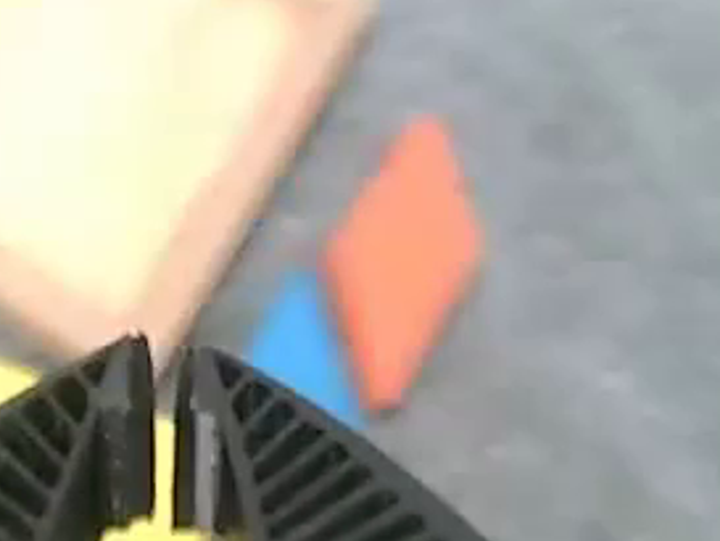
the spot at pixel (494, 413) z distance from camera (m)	0.25
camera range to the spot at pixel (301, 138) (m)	0.26
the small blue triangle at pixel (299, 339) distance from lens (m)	0.23
